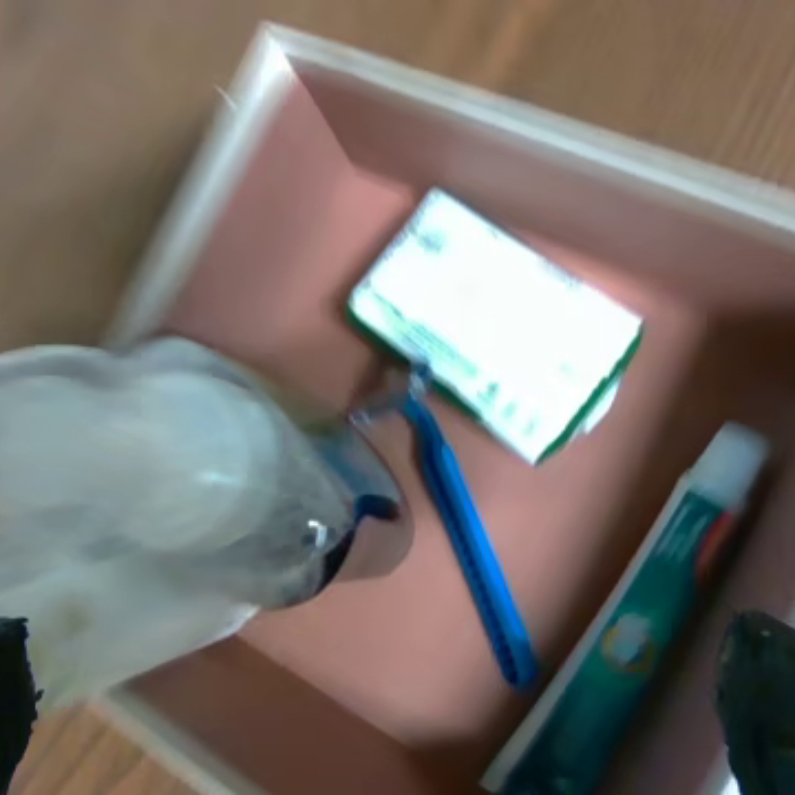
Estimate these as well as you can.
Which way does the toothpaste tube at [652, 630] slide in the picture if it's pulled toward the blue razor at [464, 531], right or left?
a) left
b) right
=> a) left
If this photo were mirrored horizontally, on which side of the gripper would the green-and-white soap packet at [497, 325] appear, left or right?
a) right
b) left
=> b) left
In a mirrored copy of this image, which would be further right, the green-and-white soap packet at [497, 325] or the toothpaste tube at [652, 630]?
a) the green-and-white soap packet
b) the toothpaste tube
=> a) the green-and-white soap packet
